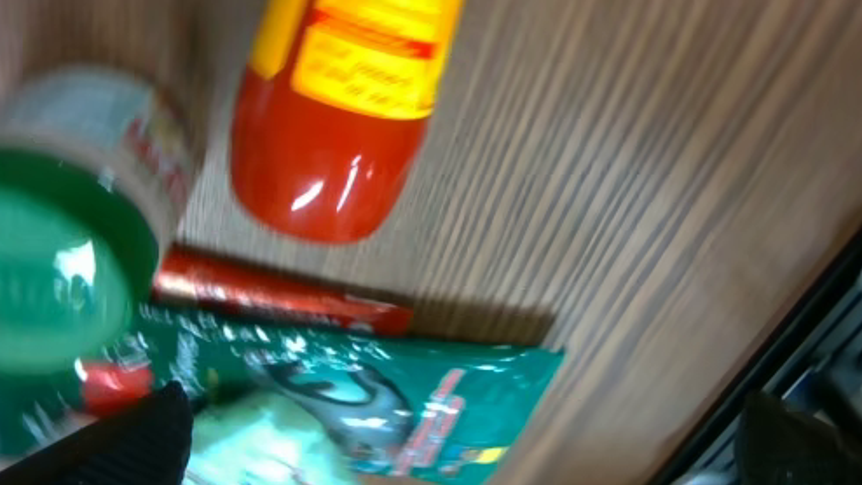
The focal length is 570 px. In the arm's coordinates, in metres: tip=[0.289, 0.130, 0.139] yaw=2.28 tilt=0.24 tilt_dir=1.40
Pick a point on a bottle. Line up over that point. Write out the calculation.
Bottle: pixel (335, 102)
Where the gripper would land: (418, 145)
Error right in the image ≈ -0.022 m
Error up in the image ≈ 0.019 m
Image right, in the arm's axes = (cos(yaw), sin(yaw)) = (cos(2.28), sin(2.28)) = (-0.651, 0.759)
Image up, in the arm's axes = (-sin(yaw), cos(yaw)) = (-0.759, -0.651)
Move = error right × image right + error up × image up = -0.022 × (-0.651, 0.759) + 0.019 × (-0.759, -0.651) = (0.000, -0.029) m
New position = tip + move = (0.289, 0.130) + (0.000, -0.029) = (0.289, 0.101) m
Distance to move = √(0.000² + (-0.029)²) = 0.029 m
Lined up before moving (within 0.02 m)? 0.029 ≥ 0.02, so no
